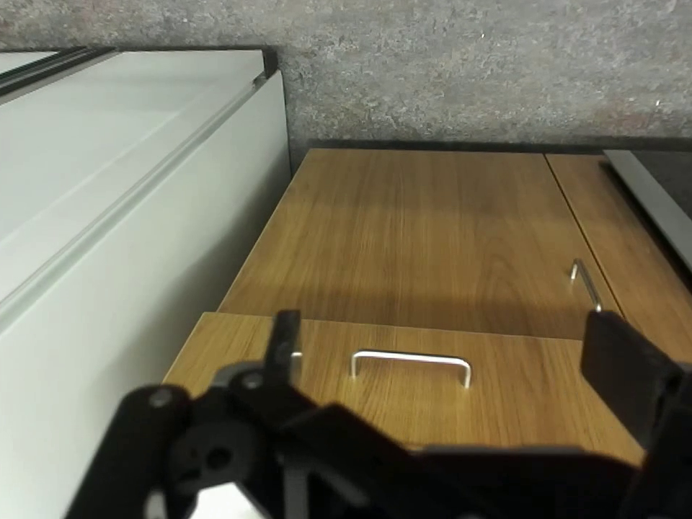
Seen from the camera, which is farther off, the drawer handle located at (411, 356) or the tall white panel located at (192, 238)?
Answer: the tall white panel
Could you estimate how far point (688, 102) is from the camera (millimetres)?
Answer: roughly 1019 mm
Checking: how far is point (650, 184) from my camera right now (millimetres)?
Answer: roughly 814 mm
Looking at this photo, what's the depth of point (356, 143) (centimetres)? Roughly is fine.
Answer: roughly 115 cm
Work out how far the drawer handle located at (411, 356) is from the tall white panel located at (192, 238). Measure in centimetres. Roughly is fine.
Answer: roughly 36 cm
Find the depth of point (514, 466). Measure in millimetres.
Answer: roughly 93 mm
